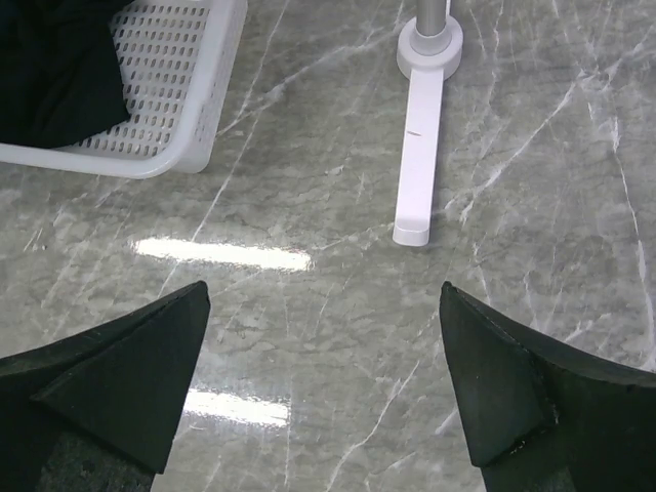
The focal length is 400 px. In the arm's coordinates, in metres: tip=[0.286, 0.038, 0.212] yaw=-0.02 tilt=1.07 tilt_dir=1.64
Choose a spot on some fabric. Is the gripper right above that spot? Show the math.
Fabric: pixel (59, 72)
Spot straight below the gripper: (370, 310)
Error right in the image ~ -0.317 m
Error up in the image ~ 0.242 m
Image right, in the arm's axes = (cos(yaw), sin(yaw)) = (cos(-0.02), sin(-0.02)) = (1.000, -0.020)
Image up, in the arm's axes = (-sin(yaw), cos(yaw)) = (0.020, 1.000)
Move = error right * image right + error up * image up = -0.317 * (1.000, -0.020) + 0.242 * (0.020, 1.000) = (-0.312, 0.248) m
Target = tip + move = (0.286, 0.038) + (-0.312, 0.248) = (-0.026, 0.286) m
Distance to move = sqrt((-0.312)**2 + 0.248**2) = 0.399 m
Lined up (within 0.02 m)? 0.399 >= 0.02, so no
